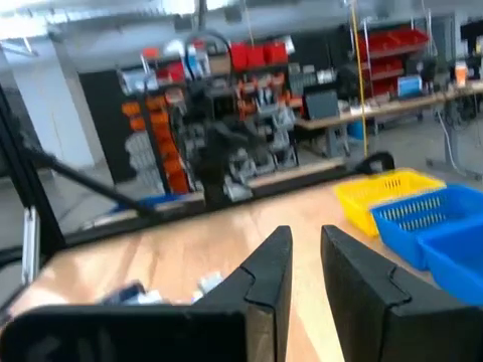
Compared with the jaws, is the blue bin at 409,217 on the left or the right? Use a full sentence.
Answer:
For alignment with the blue bin at 409,217, the direction of travel is right.
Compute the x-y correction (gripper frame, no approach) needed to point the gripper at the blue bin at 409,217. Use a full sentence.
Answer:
To line the gripper up with the blue bin at 409,217 in its own frame, it should move 19.4 centimeters to the right and 16.8 centimeters down.
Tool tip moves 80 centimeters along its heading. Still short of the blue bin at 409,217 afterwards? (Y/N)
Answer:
N
